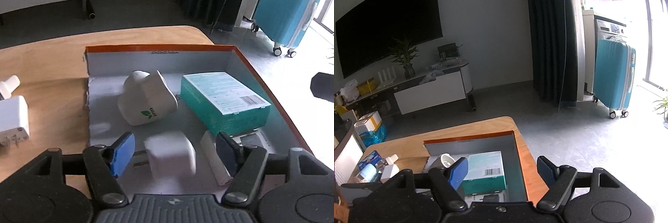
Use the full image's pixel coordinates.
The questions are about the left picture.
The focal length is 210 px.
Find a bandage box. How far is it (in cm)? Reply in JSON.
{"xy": [224, 100], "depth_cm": 20.9}
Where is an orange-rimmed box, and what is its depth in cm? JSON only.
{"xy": [244, 72], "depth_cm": 29.2}
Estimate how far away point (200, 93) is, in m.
0.220
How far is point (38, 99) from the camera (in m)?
0.227
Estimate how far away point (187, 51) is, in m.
0.290
